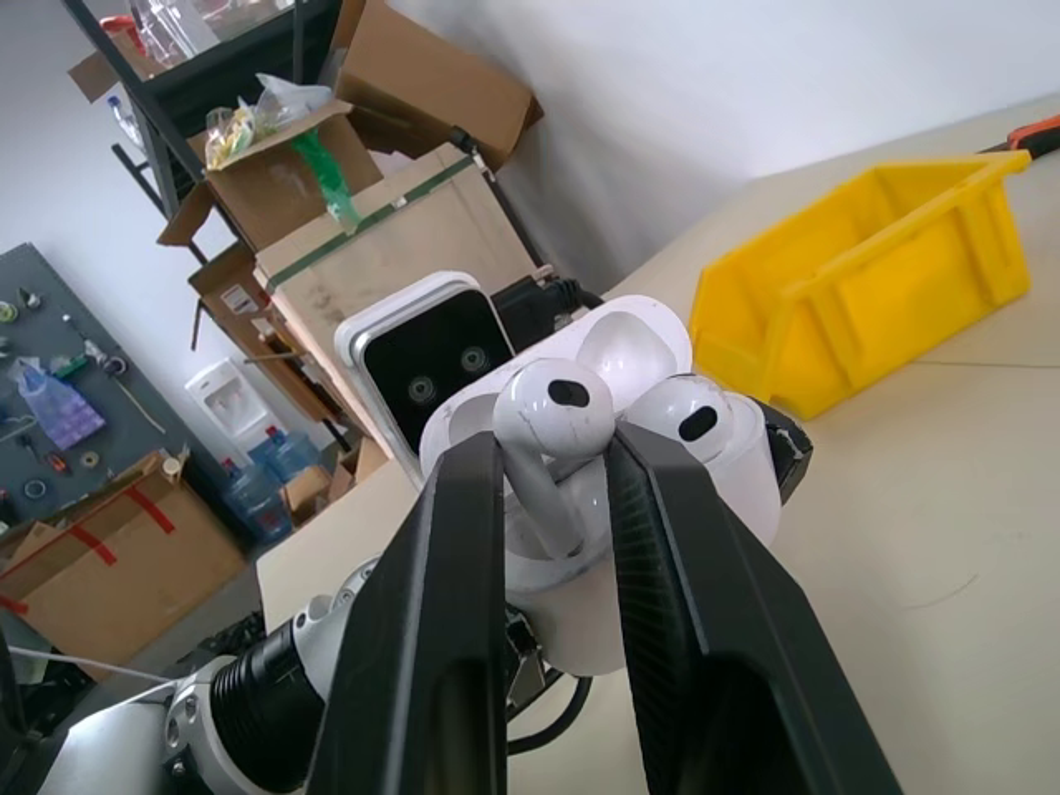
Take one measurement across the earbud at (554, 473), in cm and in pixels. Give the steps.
True span: about 3.2 cm
Opposite edges: (554, 360), (554, 557)
Span in pixels = 557 - 360 = 197 px
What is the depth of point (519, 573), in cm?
10.8
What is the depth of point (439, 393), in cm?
19.8
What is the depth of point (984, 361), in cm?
34.9
